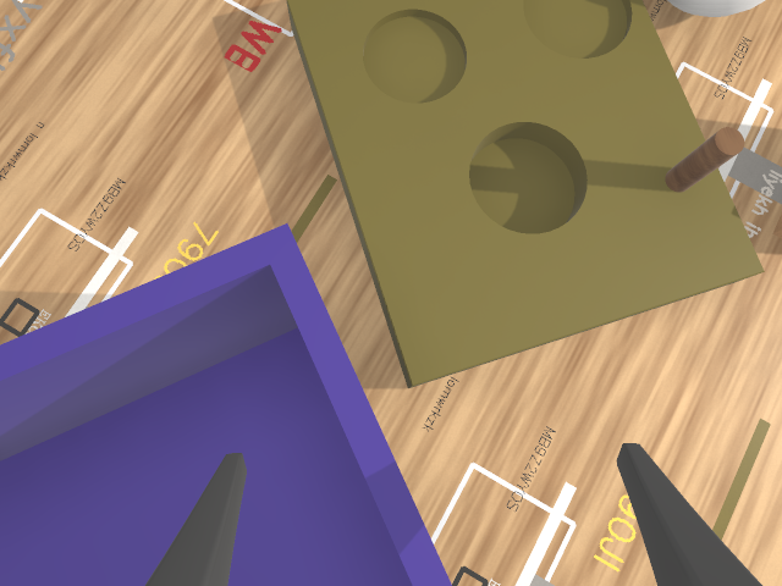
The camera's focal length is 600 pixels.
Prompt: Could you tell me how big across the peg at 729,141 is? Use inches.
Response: Roughly 0.4 in.

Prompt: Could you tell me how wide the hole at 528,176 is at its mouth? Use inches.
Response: Roughly 2.0 in.

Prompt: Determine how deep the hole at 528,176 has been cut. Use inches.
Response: Roughly 0.6 in.

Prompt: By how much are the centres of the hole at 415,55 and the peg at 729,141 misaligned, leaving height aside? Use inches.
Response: Roughly 4.9 in.

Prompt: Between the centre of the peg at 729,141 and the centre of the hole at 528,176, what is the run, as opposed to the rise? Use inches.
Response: Roughly 2.5 in.

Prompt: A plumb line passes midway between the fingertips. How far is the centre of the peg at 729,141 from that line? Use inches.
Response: Roughly 6.2 in.

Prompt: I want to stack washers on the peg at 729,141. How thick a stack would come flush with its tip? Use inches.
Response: Roughly 1.5 in.

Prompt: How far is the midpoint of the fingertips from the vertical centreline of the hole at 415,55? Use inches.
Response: Roughly 6.4 in.

